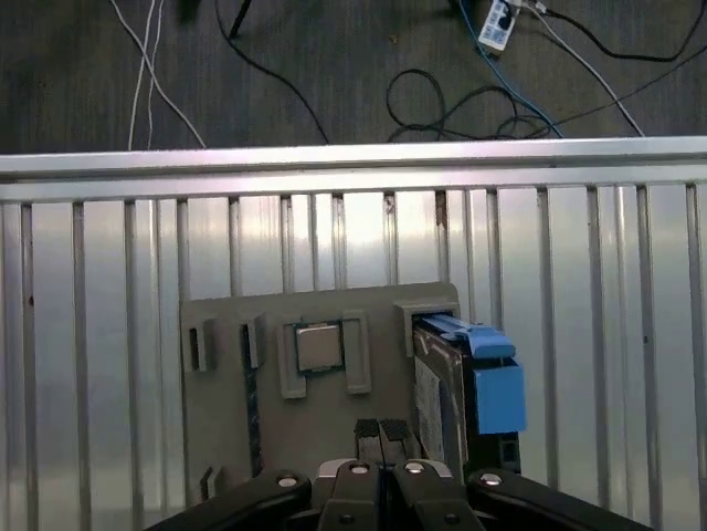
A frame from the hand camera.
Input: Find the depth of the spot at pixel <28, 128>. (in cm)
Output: 118 cm
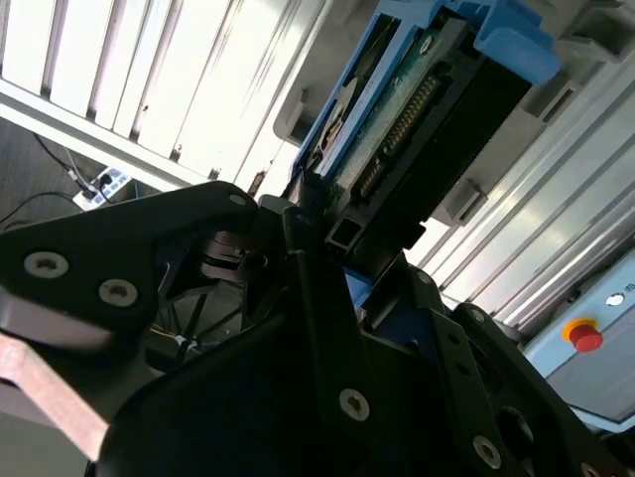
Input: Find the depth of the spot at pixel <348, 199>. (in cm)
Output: 11 cm
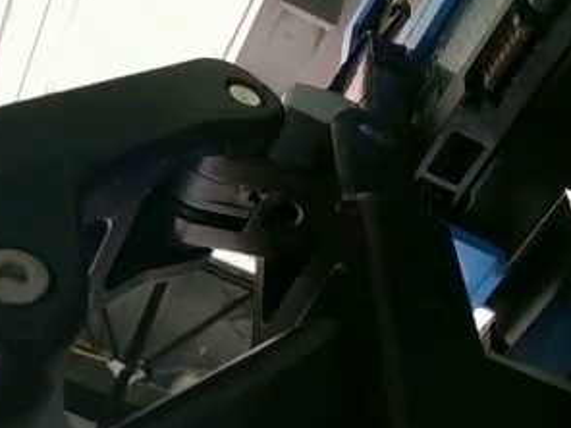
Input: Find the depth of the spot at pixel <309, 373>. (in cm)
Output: 8 cm
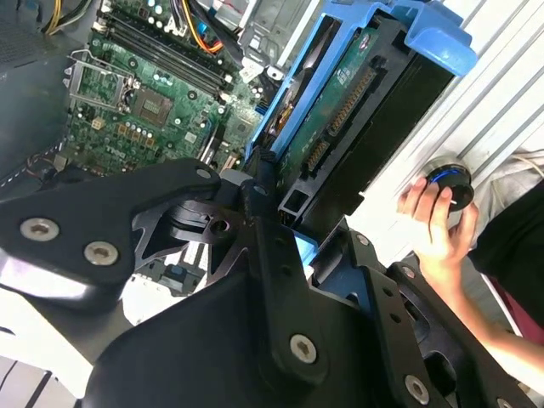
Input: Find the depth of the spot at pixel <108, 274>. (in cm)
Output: 6 cm
